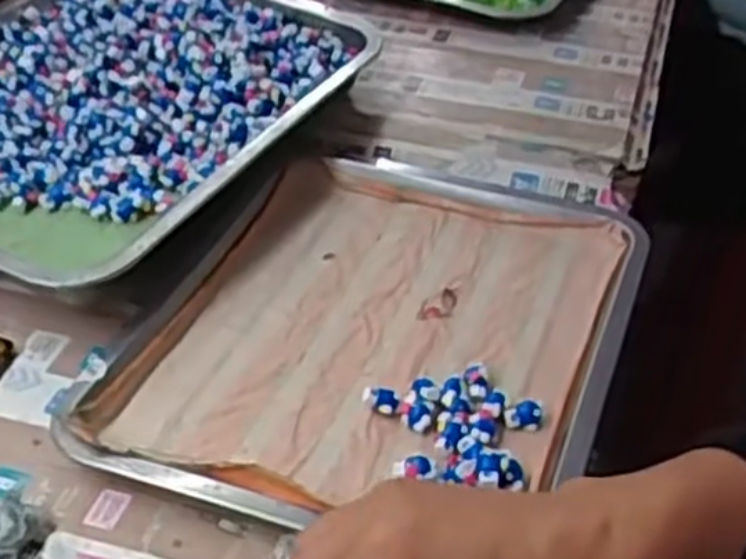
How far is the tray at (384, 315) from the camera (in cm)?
57.5
